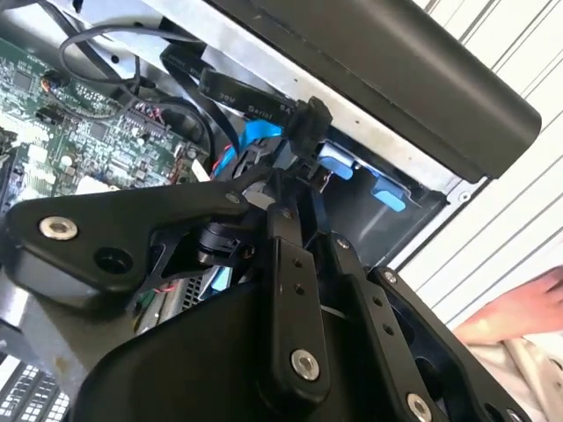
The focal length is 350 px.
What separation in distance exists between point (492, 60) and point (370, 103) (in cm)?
22.4

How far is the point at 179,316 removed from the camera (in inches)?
2.82

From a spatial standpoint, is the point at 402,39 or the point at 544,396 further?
the point at 544,396

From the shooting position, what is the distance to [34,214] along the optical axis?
0.227 feet

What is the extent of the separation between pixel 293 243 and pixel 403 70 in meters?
0.074

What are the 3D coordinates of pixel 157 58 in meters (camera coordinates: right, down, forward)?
(-0.065, -0.079, 0.182)

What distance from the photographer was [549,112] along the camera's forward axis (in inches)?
12.05

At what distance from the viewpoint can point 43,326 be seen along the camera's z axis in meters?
0.064

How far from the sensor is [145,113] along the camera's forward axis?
0.886 feet

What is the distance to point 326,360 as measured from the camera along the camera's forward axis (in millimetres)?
69

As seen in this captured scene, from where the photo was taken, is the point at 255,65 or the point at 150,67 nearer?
the point at 255,65

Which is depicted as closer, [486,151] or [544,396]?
[486,151]

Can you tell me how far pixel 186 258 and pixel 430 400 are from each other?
0.237 ft

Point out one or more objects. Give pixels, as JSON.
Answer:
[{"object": "flat black wire", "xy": [238, 98]}, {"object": "black plug", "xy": [308, 119]}]

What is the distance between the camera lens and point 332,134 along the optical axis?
0.151m

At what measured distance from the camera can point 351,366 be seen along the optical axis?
7.9 centimetres

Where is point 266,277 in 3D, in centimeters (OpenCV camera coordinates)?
(-0.3, 1.7, 8.9)

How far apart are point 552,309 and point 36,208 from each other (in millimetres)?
736
